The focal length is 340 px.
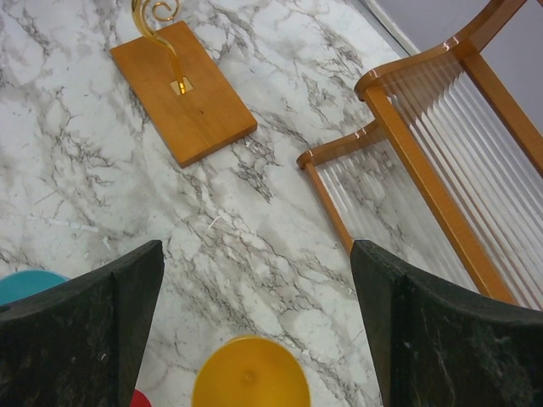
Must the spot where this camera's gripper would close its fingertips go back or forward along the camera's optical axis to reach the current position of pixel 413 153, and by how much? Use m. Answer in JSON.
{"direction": "forward", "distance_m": 0.155}

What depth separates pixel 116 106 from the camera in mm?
470

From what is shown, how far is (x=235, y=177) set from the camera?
452 mm

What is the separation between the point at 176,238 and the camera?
417 mm

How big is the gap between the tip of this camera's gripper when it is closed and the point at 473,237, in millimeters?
220

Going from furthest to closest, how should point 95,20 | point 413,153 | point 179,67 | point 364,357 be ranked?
point 95,20, point 179,67, point 364,357, point 413,153

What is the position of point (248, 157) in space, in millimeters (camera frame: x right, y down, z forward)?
(-35, -66, 463)

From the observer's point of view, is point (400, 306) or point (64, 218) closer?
point (400, 306)

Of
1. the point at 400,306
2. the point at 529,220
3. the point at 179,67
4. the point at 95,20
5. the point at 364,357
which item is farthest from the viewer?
the point at 95,20

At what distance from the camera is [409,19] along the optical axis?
552 millimetres

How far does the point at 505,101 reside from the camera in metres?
0.336

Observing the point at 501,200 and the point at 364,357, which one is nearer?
the point at 364,357

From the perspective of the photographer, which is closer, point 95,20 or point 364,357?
point 364,357

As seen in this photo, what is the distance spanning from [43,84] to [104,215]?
0.225 m

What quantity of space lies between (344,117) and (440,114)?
5.61 inches

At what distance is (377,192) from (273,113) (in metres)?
0.188

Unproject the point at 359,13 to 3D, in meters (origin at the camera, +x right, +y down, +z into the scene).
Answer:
(0.150, -0.334, 0.576)

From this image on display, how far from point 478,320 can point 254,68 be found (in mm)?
514

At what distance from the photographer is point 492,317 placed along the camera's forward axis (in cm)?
6.1

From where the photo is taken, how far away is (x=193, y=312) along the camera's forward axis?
39.1 cm

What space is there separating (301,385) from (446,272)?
11.36 inches

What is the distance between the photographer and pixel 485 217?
468mm

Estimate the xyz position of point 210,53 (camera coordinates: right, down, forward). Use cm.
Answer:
(-9.7, -23.5, 51.6)

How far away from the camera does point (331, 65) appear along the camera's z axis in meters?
0.530

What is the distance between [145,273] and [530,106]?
55.5 cm

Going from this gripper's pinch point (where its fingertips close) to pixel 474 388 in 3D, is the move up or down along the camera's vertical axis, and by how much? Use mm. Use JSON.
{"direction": "down", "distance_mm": 18}

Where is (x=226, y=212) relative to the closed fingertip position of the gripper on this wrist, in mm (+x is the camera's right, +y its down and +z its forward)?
(-53, -9, 286)
